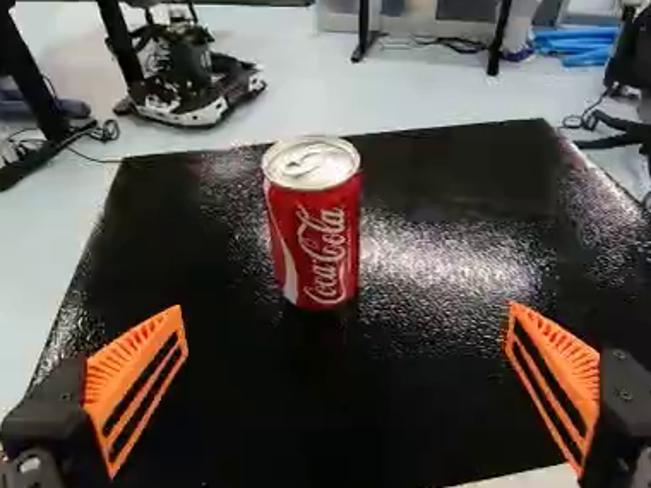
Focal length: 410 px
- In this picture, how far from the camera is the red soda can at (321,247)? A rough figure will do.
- approx. 24 cm
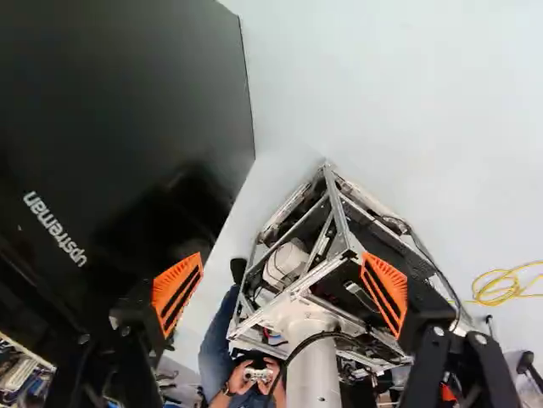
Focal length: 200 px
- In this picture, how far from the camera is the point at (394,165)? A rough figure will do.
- approx. 84 cm
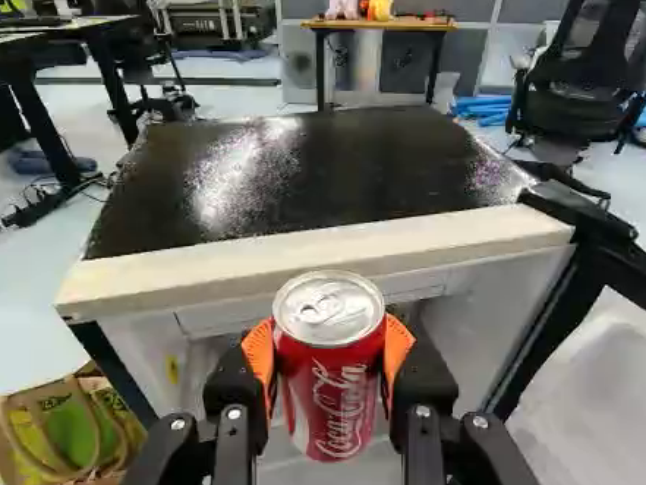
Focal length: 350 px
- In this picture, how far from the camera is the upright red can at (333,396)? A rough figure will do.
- approx. 17 cm
